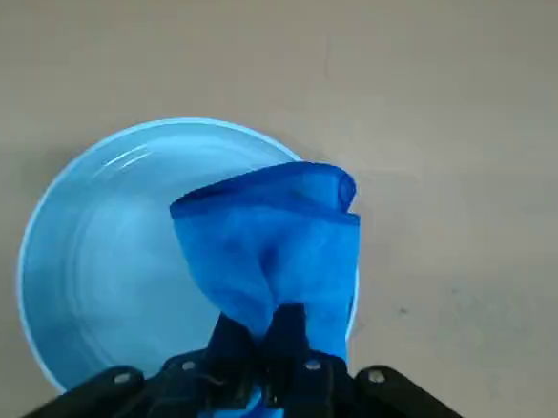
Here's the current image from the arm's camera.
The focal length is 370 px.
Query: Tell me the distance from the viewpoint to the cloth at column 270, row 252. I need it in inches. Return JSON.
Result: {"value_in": 5.5}
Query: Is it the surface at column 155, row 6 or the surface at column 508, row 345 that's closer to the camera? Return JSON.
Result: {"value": "surface at column 155, row 6"}
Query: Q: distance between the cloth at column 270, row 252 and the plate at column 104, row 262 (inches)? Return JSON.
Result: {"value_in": 5.6}
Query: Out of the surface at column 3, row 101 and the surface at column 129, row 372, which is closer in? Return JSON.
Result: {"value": "surface at column 129, row 372"}
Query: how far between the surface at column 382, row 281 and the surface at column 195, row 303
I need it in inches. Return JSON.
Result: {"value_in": 5.0}
